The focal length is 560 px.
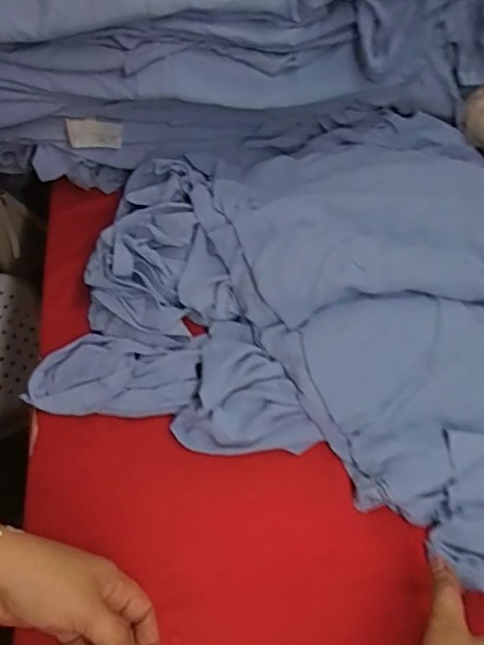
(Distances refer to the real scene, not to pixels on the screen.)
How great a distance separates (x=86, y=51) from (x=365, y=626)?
24.69 inches

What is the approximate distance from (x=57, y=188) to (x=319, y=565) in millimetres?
529

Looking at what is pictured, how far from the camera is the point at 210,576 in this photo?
21.92 inches

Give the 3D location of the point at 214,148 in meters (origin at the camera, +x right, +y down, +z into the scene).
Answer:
(-0.038, -0.238, 0.729)

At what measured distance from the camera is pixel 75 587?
420mm

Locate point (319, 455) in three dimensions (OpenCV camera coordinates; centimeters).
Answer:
(7.3, 12.6, 58.5)

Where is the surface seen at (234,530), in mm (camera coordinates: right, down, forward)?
(-11, 195, 569)

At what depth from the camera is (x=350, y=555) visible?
22.02 inches

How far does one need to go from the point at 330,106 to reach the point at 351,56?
66mm

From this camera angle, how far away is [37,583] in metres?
0.41

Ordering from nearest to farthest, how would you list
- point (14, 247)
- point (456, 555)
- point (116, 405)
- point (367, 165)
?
point (456, 555) < point (116, 405) < point (367, 165) < point (14, 247)

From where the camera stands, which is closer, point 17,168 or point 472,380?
point 472,380

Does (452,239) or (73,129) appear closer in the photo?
(452,239)

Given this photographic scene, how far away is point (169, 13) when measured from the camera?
0.54m

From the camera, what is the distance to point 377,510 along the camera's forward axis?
0.56m

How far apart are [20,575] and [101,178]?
484 millimetres

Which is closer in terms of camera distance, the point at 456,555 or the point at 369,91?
the point at 456,555

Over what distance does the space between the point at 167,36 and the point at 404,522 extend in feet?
1.77

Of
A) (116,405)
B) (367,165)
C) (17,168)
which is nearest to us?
(116,405)

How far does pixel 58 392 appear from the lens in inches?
23.41

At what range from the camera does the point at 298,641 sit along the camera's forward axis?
54.2cm

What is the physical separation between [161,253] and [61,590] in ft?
1.16

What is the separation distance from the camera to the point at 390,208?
0.60m
